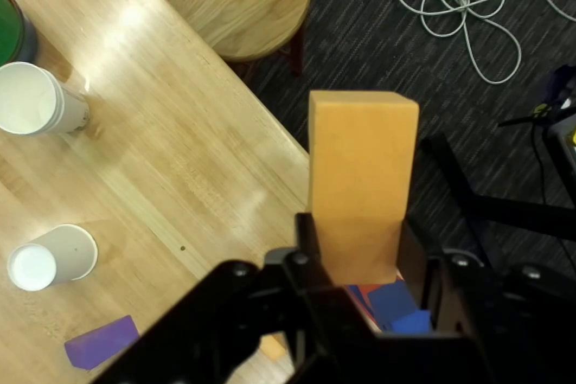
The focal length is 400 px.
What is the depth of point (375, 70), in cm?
154.5
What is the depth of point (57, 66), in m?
0.56
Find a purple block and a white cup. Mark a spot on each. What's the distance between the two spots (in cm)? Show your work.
Purple block: pixel (97, 345), depth ≈ 54.8 cm
White cup: pixel (32, 106), depth ≈ 46.3 cm
Gap in the image plane ≈ 31.2 cm
Depth gap = 54.8 - 46.3 = 8.5 cm
Distance = √(gap in the image plane² + depth gap²) = √(31.2² + 8.5²) = 32.3 cm
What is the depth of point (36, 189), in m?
0.56
